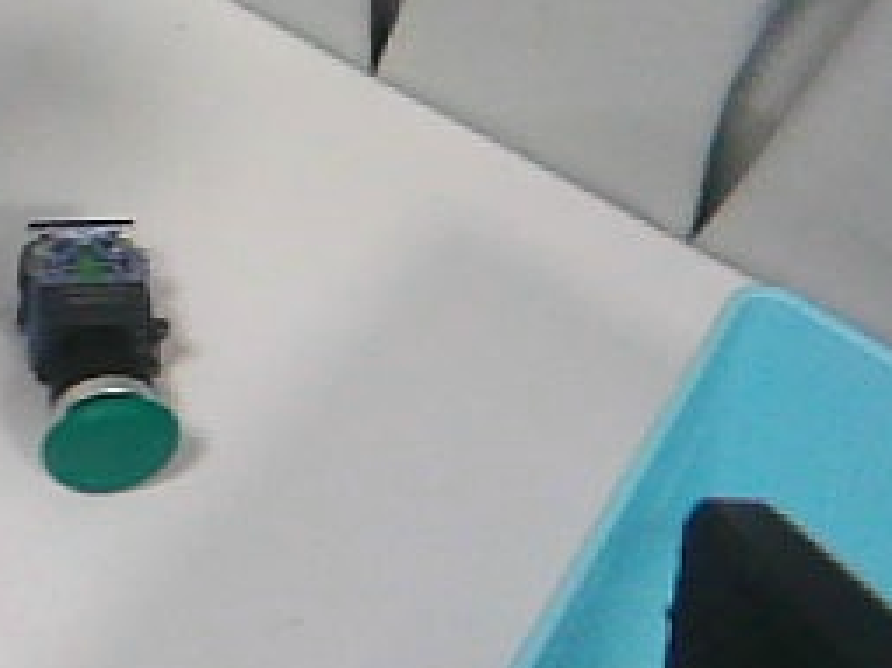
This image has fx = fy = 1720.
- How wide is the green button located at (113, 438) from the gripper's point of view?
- Approximately 1.4 inches.
